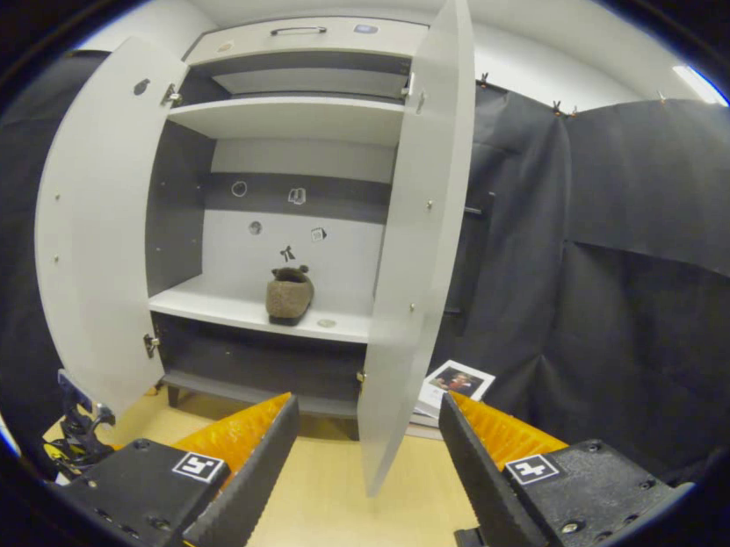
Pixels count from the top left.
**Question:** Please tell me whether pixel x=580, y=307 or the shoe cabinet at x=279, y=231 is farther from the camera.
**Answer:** Pixel x=580, y=307

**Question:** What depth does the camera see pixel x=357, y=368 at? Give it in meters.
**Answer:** 0.704 meters

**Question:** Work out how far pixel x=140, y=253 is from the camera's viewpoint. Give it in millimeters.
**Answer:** 415 millimeters

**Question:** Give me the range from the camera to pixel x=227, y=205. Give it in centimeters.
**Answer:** 68.8 centimeters

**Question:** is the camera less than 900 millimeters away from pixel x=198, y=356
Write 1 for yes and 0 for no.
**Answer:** 1

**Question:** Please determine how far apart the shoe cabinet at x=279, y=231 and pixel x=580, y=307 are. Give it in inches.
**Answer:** 43.6 inches

